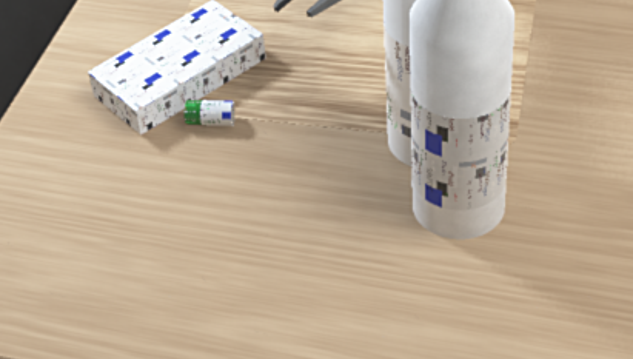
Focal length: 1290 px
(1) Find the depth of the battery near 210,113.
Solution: approx. 1.34 m
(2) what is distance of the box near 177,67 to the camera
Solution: approx. 1.37 m
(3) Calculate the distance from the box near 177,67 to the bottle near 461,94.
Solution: approx. 0.39 m
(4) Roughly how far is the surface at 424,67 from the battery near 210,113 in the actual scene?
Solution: approx. 0.32 m
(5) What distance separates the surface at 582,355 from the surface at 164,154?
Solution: approx. 0.47 m
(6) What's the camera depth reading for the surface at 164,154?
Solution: approx. 1.33 m
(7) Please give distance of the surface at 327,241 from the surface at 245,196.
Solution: approx. 0.10 m
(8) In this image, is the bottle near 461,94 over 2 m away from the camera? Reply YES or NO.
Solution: NO
